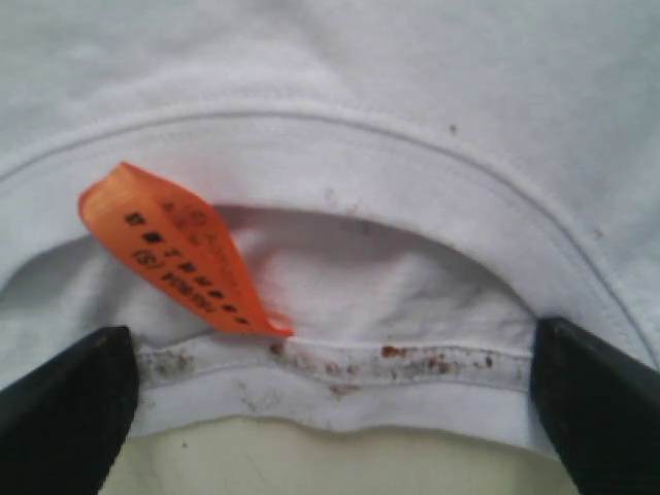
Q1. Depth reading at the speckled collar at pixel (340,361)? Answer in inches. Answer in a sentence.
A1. Seen from the camera, the speckled collar at pixel (340,361) lies at a depth of 4.7 inches.

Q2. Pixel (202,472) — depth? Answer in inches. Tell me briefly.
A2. The camera sees pixel (202,472) at a depth of 5.5 inches.

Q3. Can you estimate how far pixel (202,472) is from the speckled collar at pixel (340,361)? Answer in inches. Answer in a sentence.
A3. A straight line from the speckled collar at pixel (340,361) to pixel (202,472) would be 2.2 inches long.

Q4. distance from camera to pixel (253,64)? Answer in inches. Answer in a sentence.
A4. Relative to the camera, pixel (253,64) sits at a depth of 3.9 inches.

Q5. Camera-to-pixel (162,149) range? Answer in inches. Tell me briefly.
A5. Pixel (162,149) lies at roughly 3.8 inches from the camera.

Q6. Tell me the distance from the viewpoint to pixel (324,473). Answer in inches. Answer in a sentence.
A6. In this image, the depth of pixel (324,473) is roughly 5.4 inches.

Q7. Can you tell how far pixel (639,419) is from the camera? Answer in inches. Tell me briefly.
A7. Measured from the camera, pixel (639,419) is 3.2 inches away.

